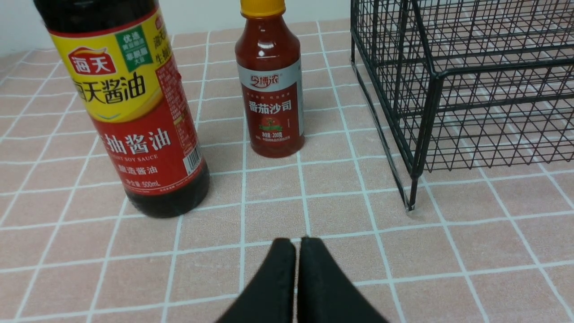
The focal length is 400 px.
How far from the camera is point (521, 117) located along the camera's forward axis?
0.37 m

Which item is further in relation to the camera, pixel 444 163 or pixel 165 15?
pixel 165 15

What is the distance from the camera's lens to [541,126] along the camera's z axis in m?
0.36

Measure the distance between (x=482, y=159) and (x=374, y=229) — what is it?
11.8 cm

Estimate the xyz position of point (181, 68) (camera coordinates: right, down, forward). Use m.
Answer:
(-0.129, -0.119, 0.492)

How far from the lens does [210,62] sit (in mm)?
497

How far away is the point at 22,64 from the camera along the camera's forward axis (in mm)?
526

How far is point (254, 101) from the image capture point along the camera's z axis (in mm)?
316

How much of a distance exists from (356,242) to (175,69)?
0.17m

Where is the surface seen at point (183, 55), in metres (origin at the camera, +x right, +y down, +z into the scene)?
(-0.133, -0.140, 0.514)

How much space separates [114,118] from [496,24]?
47.8 cm

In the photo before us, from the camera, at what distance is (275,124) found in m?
0.33

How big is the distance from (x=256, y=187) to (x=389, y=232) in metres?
0.11

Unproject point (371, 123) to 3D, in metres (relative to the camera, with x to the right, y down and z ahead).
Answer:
(0.079, -0.041, 0.383)

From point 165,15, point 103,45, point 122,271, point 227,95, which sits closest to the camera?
point 103,45

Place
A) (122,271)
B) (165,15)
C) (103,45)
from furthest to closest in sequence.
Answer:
(165,15) → (122,271) → (103,45)

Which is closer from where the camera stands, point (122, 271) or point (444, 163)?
point (122, 271)

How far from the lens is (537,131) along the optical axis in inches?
13.57

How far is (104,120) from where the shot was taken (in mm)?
241

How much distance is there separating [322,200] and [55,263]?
0.20m

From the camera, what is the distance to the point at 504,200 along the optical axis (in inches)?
11.79

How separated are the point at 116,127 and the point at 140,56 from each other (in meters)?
0.05

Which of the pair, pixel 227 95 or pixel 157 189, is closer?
pixel 157 189
